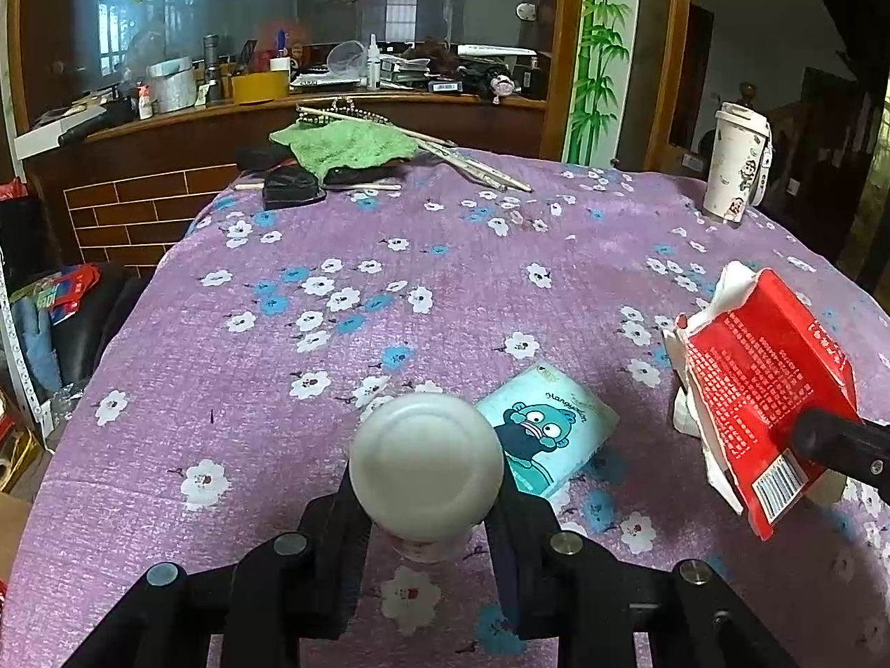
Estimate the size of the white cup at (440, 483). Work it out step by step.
Physical span ≈ 3.1 cm
Edge pixels: (379, 409), (474, 525)
Span in the image = √((474 − 379)² + (525 − 409)²) = 150 px
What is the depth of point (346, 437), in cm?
19.8
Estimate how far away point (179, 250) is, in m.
0.327
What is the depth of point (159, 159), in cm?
66.4
